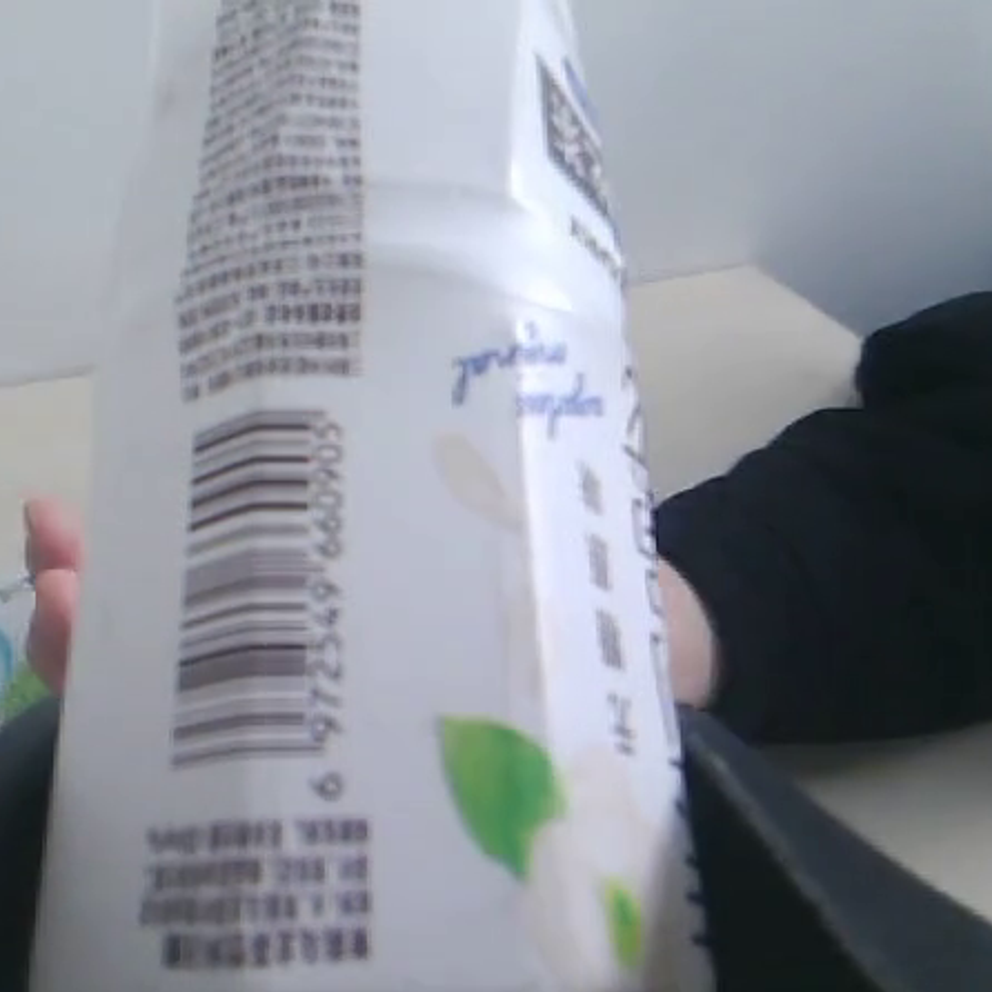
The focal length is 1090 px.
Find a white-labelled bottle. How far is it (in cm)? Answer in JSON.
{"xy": [374, 559], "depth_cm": 9.0}
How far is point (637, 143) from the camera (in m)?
0.658
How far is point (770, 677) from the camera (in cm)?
37.6
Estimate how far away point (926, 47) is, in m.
0.723
